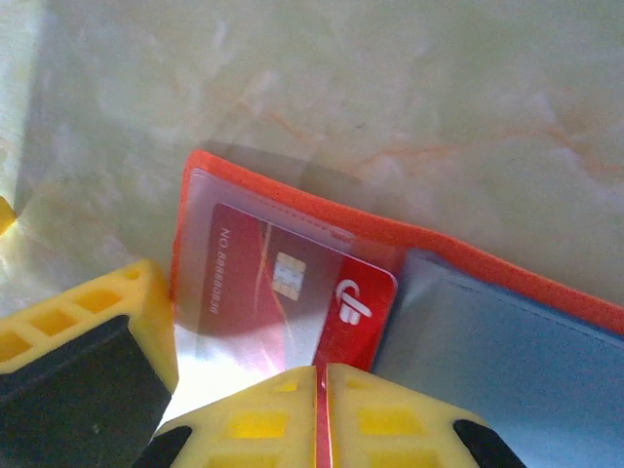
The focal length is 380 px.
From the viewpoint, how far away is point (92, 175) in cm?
14.0

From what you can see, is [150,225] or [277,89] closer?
[277,89]

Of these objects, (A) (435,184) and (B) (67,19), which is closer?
(A) (435,184)

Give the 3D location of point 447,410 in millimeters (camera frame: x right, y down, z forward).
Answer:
(23, 31, 67)

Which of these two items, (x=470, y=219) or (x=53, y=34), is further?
(x=53, y=34)

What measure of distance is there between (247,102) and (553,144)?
0.074m

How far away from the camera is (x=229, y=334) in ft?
0.387

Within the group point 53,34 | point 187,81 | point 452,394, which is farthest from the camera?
point 53,34

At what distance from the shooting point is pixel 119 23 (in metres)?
0.119

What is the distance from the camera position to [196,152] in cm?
11.5

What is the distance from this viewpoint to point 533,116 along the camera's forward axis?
0.245ft

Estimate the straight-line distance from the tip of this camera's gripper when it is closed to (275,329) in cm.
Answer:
2.2

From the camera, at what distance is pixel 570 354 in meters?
0.076

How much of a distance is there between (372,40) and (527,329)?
71 millimetres

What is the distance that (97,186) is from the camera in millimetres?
140

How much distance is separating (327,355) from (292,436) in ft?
0.137

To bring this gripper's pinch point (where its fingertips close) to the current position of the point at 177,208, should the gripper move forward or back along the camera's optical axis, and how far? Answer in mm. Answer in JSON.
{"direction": "forward", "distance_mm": 31}

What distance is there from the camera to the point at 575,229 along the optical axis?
0.075 meters

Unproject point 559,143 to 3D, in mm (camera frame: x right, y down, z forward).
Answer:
(48, -18, 74)

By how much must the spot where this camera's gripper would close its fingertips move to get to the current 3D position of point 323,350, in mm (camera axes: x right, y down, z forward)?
(1, -5, 9)

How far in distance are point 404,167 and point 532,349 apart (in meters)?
0.048

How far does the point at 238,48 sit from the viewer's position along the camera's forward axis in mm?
101

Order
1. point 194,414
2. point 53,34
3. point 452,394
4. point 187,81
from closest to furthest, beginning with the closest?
1. point 194,414
2. point 452,394
3. point 187,81
4. point 53,34

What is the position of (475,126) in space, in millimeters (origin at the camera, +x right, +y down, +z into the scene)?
(34, -23, 80)

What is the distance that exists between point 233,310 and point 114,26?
98 millimetres

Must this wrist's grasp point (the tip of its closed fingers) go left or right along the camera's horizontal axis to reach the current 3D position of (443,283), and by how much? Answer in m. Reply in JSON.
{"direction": "right", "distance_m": 0.027}

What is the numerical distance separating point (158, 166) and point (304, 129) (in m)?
0.055
